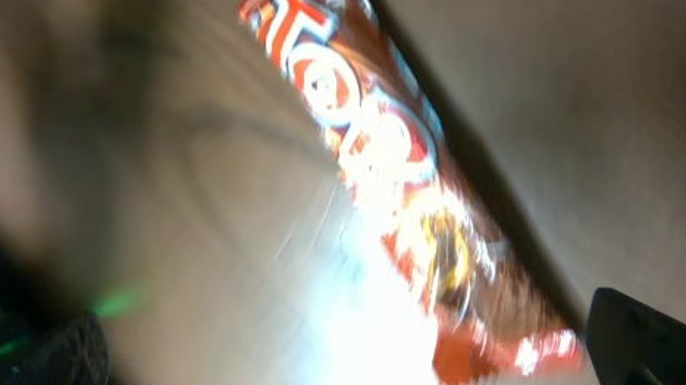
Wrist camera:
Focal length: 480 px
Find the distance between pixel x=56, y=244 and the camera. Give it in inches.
approximately 11.8 inches
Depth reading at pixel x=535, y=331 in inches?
approximately 6.4 inches
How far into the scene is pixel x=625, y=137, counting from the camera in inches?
approximately 5.9 inches
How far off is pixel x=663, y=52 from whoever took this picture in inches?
approximately 5.6 inches
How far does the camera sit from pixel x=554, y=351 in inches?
approximately 6.4 inches
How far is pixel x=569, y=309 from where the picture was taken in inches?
approximately 6.5 inches
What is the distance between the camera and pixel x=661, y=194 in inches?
approximately 5.9 inches
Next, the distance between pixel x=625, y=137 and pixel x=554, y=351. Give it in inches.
approximately 2.9 inches
